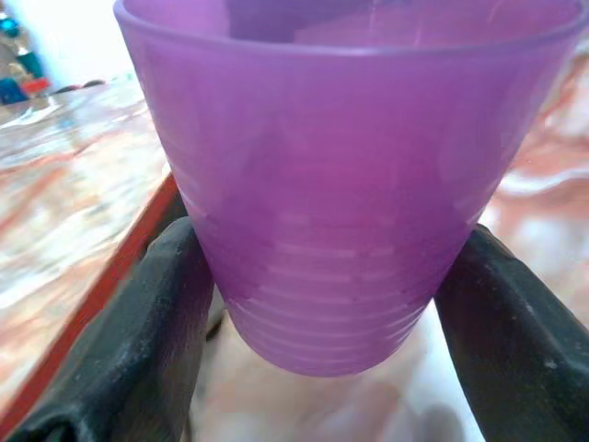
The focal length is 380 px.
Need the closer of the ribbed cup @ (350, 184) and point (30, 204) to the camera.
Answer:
The ribbed cup @ (350, 184)
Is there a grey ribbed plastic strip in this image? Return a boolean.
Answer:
False
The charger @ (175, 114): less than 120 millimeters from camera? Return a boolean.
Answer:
Not in frame
